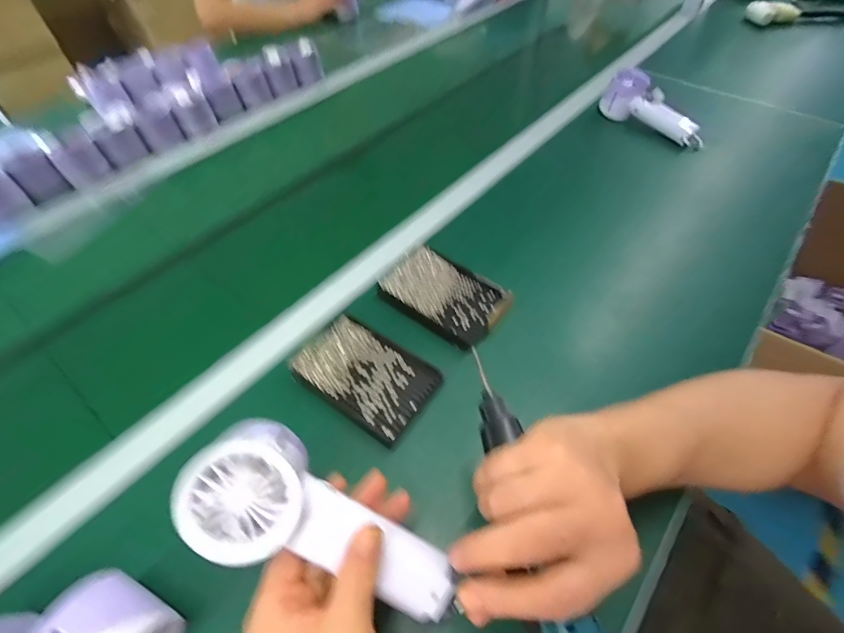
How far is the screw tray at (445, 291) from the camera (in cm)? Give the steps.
Endpoints: (395, 264), (494, 326)
Real size ≈ 13.7 cm
Apparent size = √((494 − 395)² + (326 − 264)²) = 117 px
Focal length ≈ 410 px
Depth = focal length × real size ÷ apparent size = 410 × 13.7 ÷ 117 = 48.0 cm
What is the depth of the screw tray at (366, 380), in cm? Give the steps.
Endpoints: (317, 335), (419, 413)
Real size ≈ 13.3 cm
Apparent size = √((419 − 317)² + (413 − 335)²) = 128 px
Depth = focal length × real size ÷ apparent size = 410 × 13.3 ÷ 128 = 42.6 cm
